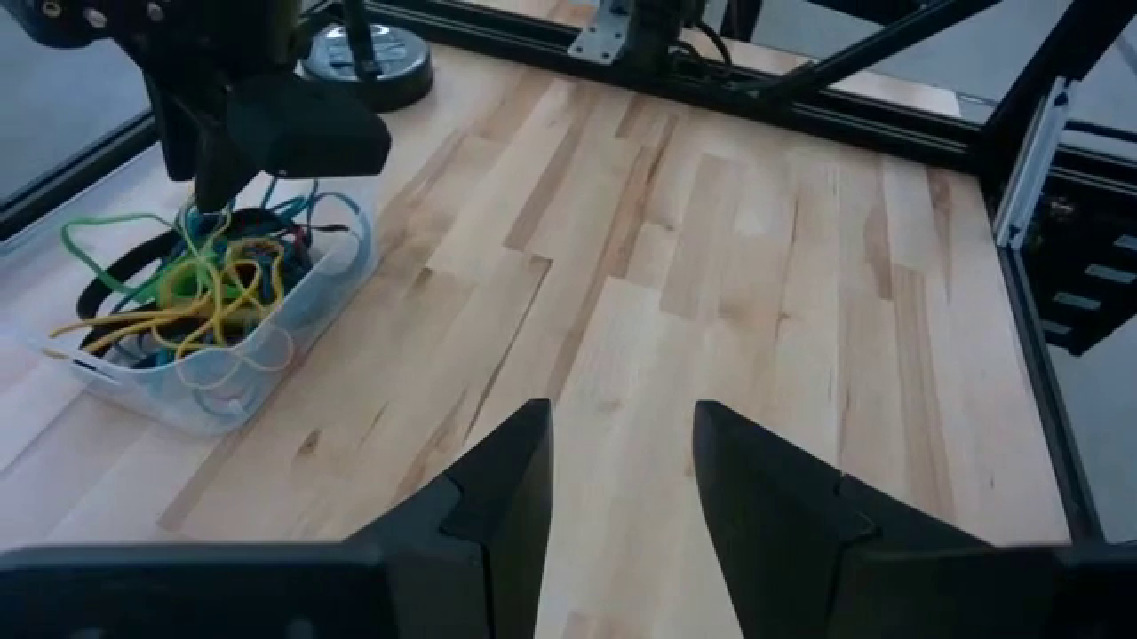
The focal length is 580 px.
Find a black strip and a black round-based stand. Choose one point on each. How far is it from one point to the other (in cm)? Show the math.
Black strip: at (1084, 522), depth: about 34.4 cm
Black round-based stand: at (400, 70), depth: about 55.4 cm
Gap in the image plane: about 60.1 cm
Depth gap = 55.4 - 34.4 = 21.0 cm
Distance = sqrt(gap in the image plane^2 + depth gap^2) = sqrt(60.1^2 + 21.0^2) = 63.7 cm
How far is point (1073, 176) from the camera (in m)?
0.56
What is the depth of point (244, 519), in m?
0.30
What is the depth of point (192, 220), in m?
0.36
